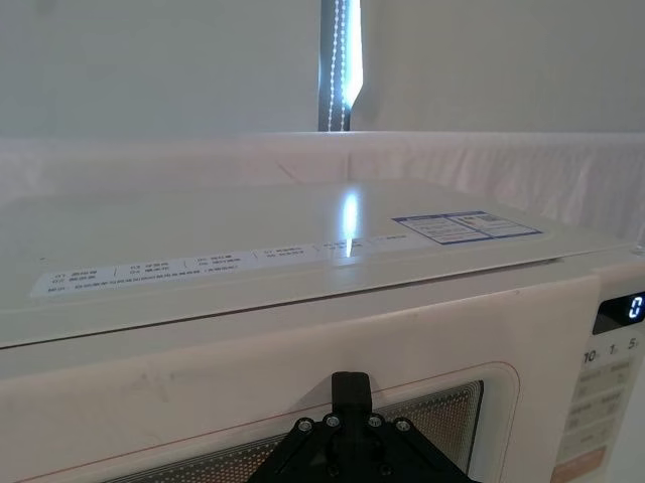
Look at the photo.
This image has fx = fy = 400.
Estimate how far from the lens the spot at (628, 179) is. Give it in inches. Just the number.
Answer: 32.3
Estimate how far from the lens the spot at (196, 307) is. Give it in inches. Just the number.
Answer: 6.9
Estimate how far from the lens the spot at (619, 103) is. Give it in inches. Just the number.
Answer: 40.4
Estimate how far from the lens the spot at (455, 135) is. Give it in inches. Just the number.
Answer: 23.7
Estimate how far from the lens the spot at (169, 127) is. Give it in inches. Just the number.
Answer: 25.3
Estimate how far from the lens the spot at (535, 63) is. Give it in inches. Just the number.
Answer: 34.5
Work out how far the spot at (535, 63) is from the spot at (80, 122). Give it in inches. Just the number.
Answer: 35.6
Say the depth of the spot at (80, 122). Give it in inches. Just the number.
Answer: 23.2
